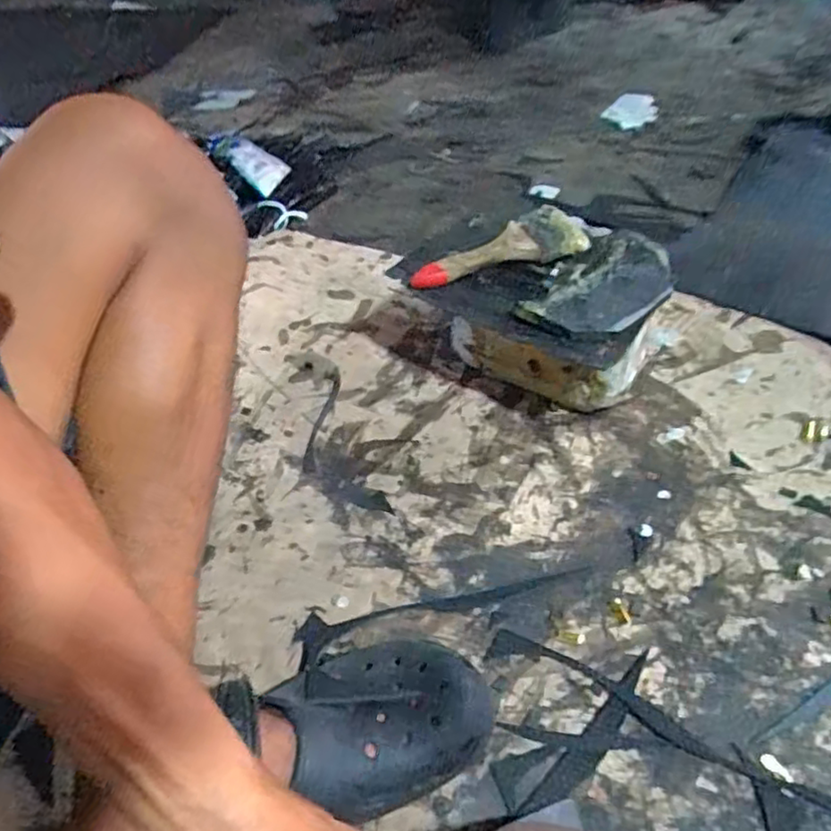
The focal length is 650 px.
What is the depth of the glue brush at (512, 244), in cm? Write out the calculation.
Opposite edges: (408, 281), (586, 226)
Real span across the line of sight ≈ 17.5 cm
Span in the image = √((586 − 408)² + (281 − 226)²) = 186 px
Depth = focal length × real span ÷ span in the image = 650 × 17.5 ÷ 186 = 61.2 cm
